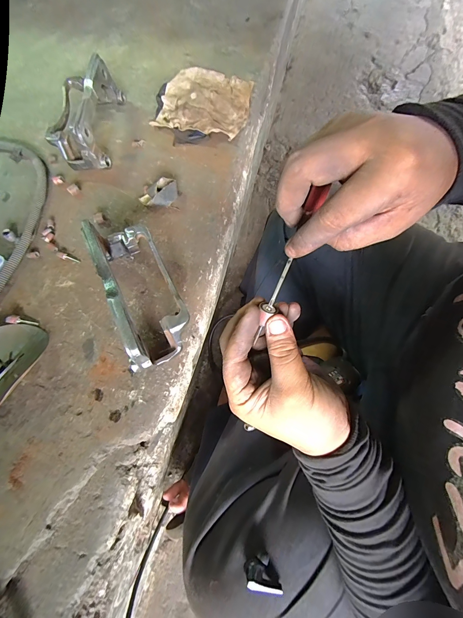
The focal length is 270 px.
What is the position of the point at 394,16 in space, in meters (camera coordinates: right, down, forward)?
(0.581, -1.043, 0.968)

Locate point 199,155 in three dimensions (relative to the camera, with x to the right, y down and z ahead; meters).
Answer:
(-0.053, -0.255, 0.452)

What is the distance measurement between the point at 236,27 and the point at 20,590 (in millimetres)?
968

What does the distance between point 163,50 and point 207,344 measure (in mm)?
620

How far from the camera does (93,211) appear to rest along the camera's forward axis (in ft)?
1.386

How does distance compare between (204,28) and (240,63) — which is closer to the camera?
(240,63)

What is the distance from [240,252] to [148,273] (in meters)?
0.317

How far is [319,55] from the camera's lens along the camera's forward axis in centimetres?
91.3

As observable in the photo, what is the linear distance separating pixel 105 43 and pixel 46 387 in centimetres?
71.4

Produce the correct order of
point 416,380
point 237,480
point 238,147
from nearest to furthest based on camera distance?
point 416,380 < point 237,480 < point 238,147

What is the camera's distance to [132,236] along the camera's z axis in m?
0.342

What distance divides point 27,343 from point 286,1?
0.862 meters

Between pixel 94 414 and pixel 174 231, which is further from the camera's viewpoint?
pixel 174 231

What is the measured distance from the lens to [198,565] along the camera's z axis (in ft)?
0.833

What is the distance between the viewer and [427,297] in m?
0.345

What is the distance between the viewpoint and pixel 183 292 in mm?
364

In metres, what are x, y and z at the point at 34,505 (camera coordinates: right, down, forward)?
(-0.204, 0.204, 0.281)

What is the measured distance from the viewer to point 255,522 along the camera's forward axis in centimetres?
25.3

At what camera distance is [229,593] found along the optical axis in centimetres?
23.2

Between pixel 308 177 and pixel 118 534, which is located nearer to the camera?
pixel 308 177

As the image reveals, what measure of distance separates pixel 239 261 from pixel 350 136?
1.629ft

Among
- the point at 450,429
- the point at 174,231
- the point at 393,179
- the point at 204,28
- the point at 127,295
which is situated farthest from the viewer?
the point at 204,28

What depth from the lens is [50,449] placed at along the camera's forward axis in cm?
30.0
